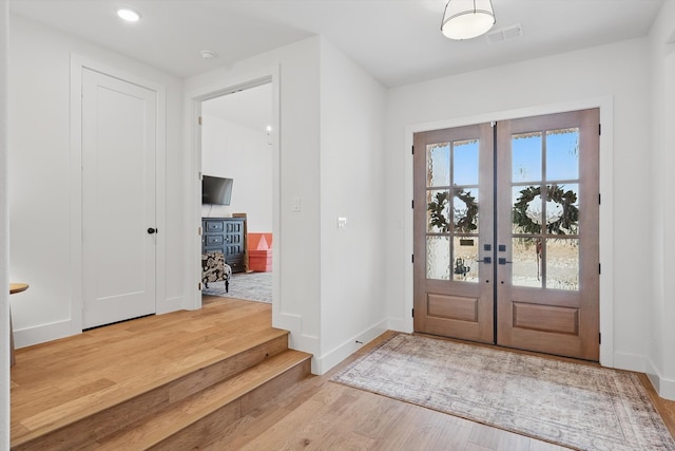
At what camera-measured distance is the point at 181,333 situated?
3.16m

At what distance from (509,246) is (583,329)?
952mm

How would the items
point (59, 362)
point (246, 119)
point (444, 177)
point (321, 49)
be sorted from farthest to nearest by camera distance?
point (246, 119) → point (444, 177) → point (321, 49) → point (59, 362)

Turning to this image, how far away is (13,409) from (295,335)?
72.3 inches

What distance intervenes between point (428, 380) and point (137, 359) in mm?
2196

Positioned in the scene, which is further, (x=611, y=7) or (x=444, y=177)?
(x=444, y=177)

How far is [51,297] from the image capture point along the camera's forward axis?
2.98 metres

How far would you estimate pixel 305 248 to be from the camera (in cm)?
310

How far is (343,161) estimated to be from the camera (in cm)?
339

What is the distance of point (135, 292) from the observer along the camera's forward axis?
12.0ft

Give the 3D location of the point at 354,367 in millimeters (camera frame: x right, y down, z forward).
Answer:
(153, 1243, 3139)

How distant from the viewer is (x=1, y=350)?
0.81 metres

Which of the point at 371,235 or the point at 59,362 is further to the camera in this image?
the point at 371,235

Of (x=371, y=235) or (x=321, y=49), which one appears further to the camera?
(x=371, y=235)

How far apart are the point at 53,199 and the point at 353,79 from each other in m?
2.89

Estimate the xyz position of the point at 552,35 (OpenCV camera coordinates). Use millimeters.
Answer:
(1800, -1592, 2994)

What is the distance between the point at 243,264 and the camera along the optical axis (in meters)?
7.23

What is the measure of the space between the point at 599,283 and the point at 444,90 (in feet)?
7.95

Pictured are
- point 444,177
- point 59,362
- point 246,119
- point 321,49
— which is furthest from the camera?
point 246,119

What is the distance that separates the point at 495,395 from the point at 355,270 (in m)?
1.59

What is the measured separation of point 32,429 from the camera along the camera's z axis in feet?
5.53

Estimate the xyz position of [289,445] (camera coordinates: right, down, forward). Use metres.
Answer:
(-0.28, 1.26, 2.05)

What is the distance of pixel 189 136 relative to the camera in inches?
159
